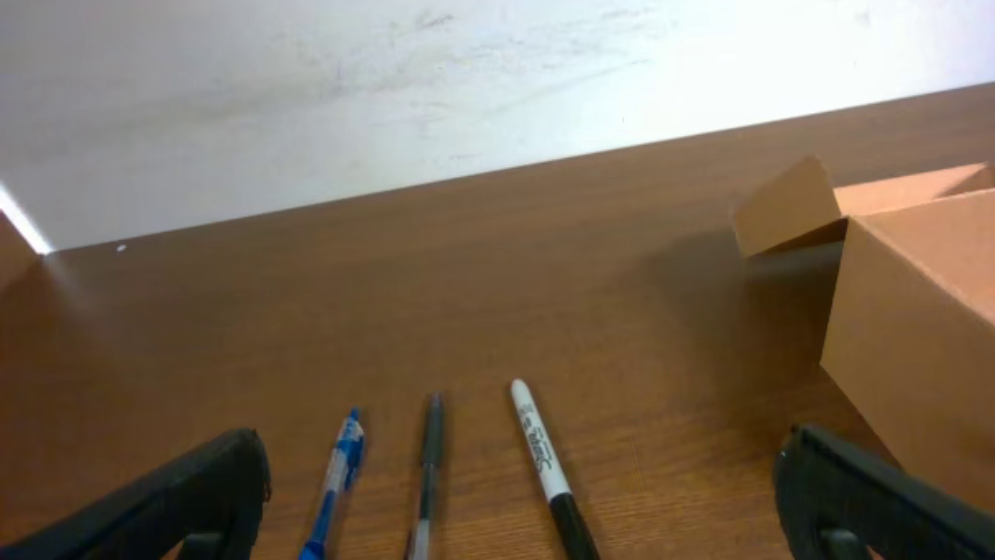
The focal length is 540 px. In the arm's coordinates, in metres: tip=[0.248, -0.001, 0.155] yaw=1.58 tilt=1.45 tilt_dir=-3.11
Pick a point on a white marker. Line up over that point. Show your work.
White marker: pixel (567, 516)
Spot straight below the gripper: below the picture
Error right in the picture ≈ -0.003 m
Error up in the picture ≈ 0.083 m
Picture right, in the arm's axes = (cos(yaw), sin(yaw)) = (cos(1.58), sin(1.58)) = (-0.009, 1.000)
Picture up, in the arm's axes = (-sin(yaw), cos(yaw)) = (-1.000, -0.009)
Move = error right × picture right + error up × picture up = -0.003 × (-0.009, 1.000) + 0.083 × (-1.000, -0.009) = (-0.083, -0.004) m
Target = tip + move = (0.248, -0.001) + (-0.083, -0.004) = (0.165, -0.005) m
Distance to move = √((-0.083)² + (-0.004)²) = 0.083 m
Lined up before the move (within 0.02 m)? 0.083 ≥ 0.02, so no
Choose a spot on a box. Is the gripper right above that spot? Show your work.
Box: pixel (936, 357)
Spot straight below the gripper: below the picture
Error right in the picture ≈ 0.159 m
Error up in the picture ≈ 0.102 m
Picture right, in the arm's axes = (cos(yaw), sin(yaw)) = (cos(1.58), sin(1.58)) = (-0.009, 1.000)
Picture up, in the arm's axes = (-sin(yaw), cos(yaw)) = (-1.000, -0.009)
Move = error right × picture right + error up × picture up = 0.159 × (-0.009, 1.000) + 0.102 × (-1.000, -0.009) = (-0.103, 0.158) m
Target = tip + move = (0.248, -0.001) + (-0.103, 0.158) = (0.145, 0.157) m
Distance to move = √((-0.103)² + 0.158²) = 0.189 m
Lined up (within 0.02 m)? 0.189 ≥ 0.02, so no
